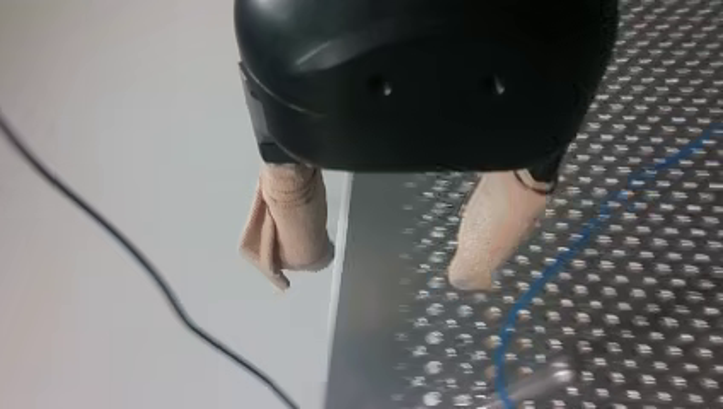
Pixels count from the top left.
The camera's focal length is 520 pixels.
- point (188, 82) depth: 463mm
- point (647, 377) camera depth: 347mm
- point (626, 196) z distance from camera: 399mm
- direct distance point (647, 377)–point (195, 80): 426mm
